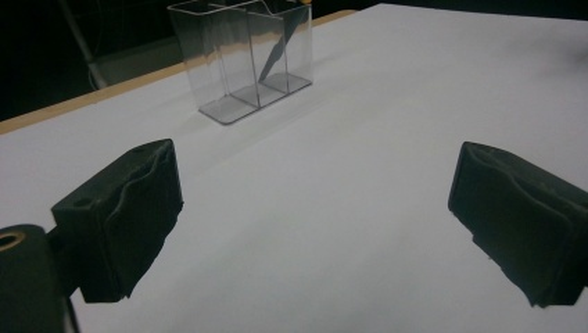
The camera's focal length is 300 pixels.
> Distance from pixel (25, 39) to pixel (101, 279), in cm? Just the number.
193.4
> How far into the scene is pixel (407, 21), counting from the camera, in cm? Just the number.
56.7
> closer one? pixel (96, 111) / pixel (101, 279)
pixel (101, 279)
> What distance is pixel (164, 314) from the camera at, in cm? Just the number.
15.1
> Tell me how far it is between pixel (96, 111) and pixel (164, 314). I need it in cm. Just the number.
29.2
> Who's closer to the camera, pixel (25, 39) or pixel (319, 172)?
pixel (319, 172)
